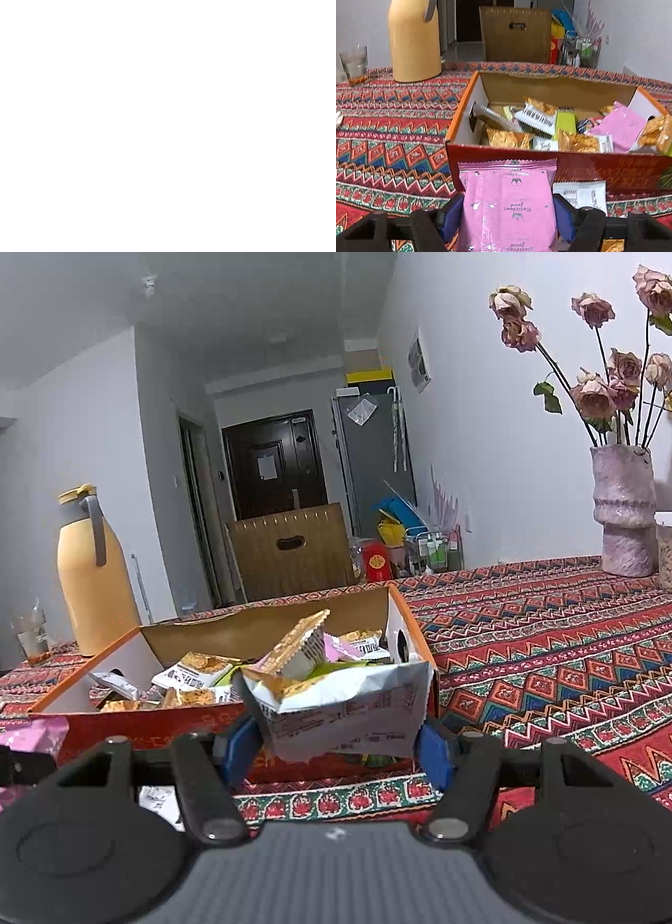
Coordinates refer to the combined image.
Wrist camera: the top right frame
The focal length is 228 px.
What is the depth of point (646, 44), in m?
1.167
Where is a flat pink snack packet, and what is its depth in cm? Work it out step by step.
Location: (509, 210)
Opposite edges: (463, 210), (555, 214)
Size in pixels = sqrt((555 - 463)^2 + (214 - 210)^2) = 92 px
Physical size ≈ 5.4 cm
Depth = focal length * physical size / size in pixels = 228 * 5.4 / 92 = 13.4 cm
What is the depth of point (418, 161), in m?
0.297
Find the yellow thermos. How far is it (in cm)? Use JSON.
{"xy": [415, 28], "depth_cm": 47.0}
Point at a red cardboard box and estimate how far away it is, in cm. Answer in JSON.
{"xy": [603, 171], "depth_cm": 23.4}
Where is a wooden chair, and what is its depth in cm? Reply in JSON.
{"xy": [515, 31], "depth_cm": 110.2}
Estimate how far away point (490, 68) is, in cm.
63.3
